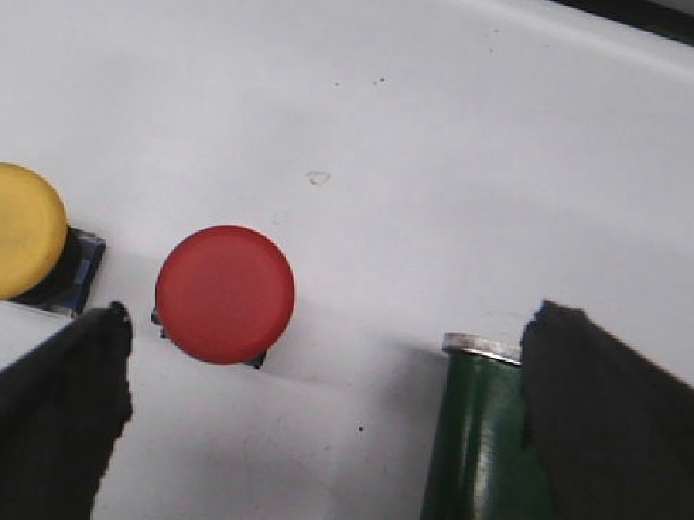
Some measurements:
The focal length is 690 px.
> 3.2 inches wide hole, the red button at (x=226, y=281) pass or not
Yes
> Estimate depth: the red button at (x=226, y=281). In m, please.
0.193 metres
